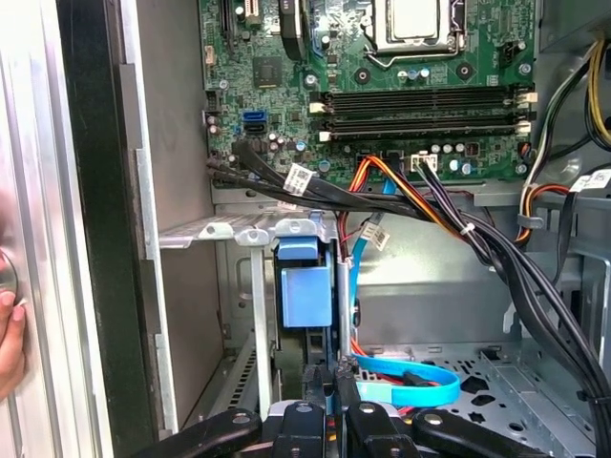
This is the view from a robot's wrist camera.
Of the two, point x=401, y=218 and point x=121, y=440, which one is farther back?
point x=401, y=218
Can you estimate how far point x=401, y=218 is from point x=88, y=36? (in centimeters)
24.6 cm
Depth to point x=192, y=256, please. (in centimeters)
26.3 cm
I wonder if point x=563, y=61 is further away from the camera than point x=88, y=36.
yep
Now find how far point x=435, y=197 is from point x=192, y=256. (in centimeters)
16.9 cm
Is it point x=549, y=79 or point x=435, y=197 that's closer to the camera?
point x=435, y=197
